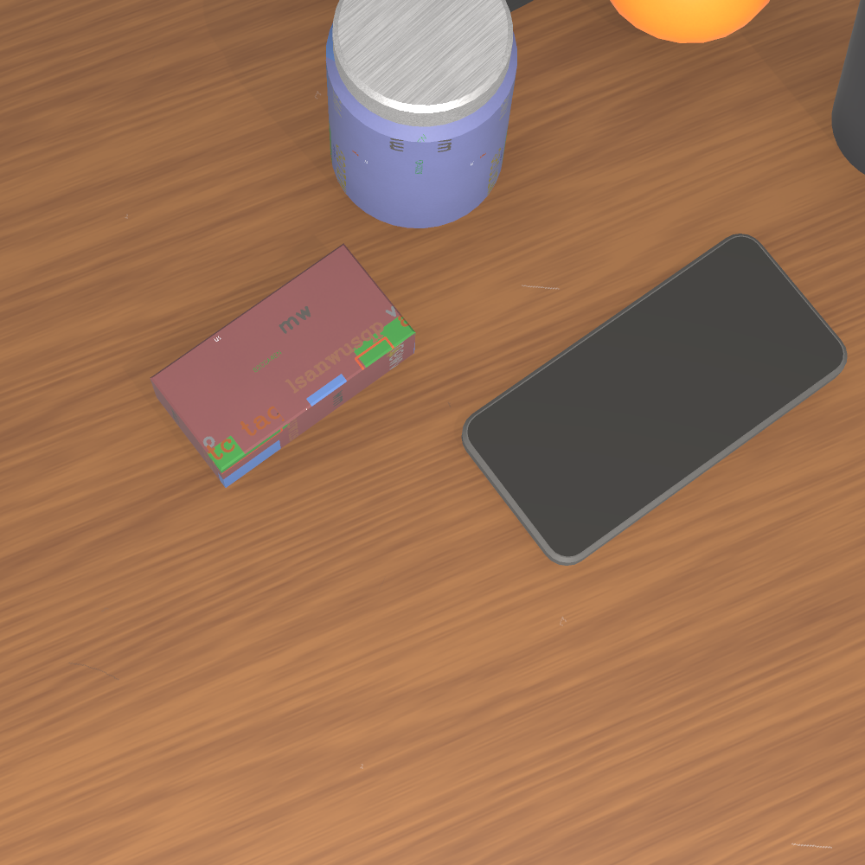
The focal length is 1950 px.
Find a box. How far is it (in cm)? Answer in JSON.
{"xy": [284, 364], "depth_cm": 74.5}
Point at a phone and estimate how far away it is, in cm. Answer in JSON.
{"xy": [652, 398], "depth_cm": 76.4}
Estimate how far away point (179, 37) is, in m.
0.813
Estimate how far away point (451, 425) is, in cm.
76.7
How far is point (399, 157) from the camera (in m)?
0.723
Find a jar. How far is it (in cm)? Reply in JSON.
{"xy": [419, 105], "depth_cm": 69.0}
